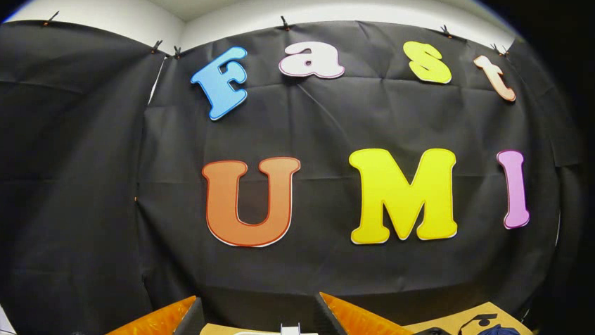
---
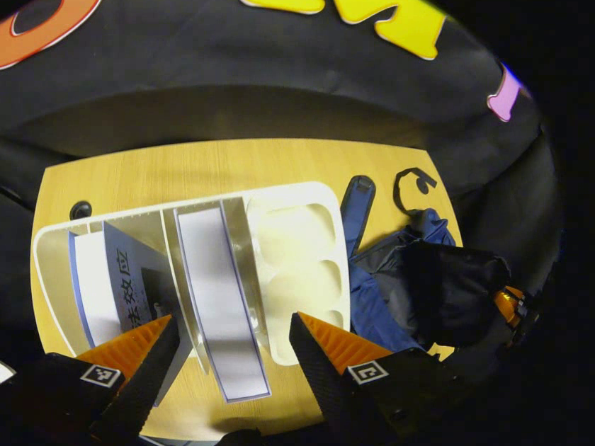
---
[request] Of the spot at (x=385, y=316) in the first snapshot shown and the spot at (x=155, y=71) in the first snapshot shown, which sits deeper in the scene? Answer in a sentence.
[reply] It would be the spot at (x=155, y=71) in the first snapshot shown.
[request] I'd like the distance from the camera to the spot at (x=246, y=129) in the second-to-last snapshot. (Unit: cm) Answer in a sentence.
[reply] Its depth is about 70.9 centimetres.
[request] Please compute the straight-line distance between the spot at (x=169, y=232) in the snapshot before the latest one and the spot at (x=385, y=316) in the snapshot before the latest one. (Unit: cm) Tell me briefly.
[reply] roughly 76.5 centimetres
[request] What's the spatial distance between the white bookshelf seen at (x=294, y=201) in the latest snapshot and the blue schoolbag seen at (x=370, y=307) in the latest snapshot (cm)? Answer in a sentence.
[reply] I get 29.7 centimetres.
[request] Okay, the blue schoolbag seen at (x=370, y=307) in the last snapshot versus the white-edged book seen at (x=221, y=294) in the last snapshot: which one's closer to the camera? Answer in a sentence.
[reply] I'd say the white-edged book.
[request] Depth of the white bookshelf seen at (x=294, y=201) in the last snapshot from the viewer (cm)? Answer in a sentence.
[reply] It's 21.7 centimetres away.
